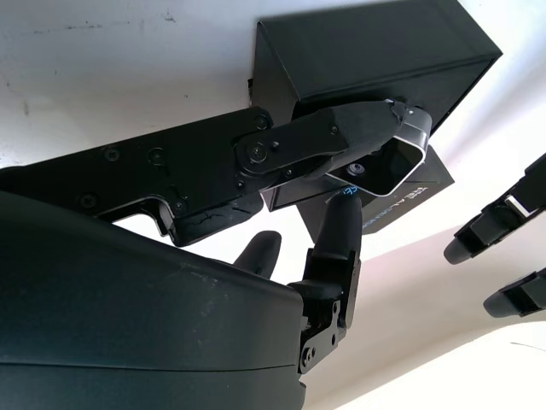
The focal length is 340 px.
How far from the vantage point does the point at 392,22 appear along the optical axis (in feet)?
0.396

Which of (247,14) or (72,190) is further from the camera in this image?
(247,14)

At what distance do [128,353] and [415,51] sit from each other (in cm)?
12.1

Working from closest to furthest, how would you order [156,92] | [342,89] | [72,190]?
1. [72,190]
2. [342,89]
3. [156,92]

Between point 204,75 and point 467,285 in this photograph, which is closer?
point 204,75

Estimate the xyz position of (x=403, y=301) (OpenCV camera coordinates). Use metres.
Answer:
(0.336, 0.259, 0.909)

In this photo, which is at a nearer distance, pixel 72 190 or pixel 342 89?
pixel 72 190

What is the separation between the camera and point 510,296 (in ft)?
0.752

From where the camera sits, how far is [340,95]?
0.347 ft

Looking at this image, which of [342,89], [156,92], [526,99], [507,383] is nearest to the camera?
[342,89]

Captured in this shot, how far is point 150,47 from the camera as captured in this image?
0.110m

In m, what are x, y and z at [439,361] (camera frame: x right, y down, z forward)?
(0.386, 0.378, 0.807)

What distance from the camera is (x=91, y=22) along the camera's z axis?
3.80 inches

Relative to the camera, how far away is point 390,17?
122mm

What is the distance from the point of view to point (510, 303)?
23.0 centimetres

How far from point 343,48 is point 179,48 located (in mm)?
56

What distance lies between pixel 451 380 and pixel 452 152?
75.1cm

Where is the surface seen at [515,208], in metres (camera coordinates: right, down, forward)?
(0.154, 0.002, 0.217)

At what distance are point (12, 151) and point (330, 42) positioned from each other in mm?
125

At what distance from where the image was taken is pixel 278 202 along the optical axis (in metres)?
0.171

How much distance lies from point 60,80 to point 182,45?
41mm

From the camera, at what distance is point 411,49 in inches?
4.52

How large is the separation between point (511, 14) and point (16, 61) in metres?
0.214
